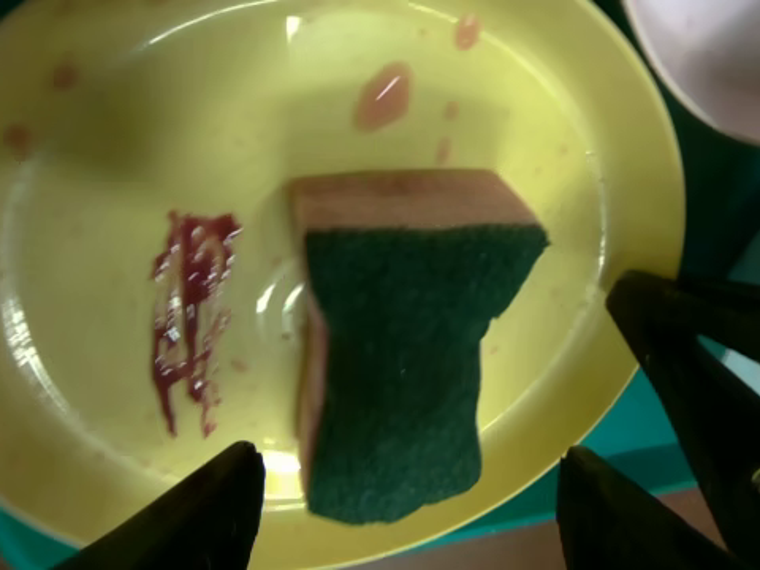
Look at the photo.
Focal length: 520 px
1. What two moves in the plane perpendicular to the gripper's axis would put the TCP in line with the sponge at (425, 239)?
0.004 meters to the right; 0.035 meters up
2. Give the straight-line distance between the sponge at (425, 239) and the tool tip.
0.045 meters
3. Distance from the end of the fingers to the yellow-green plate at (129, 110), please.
0.090 meters
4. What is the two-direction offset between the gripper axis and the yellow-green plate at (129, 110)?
0.057 meters to the left; 0.059 meters up
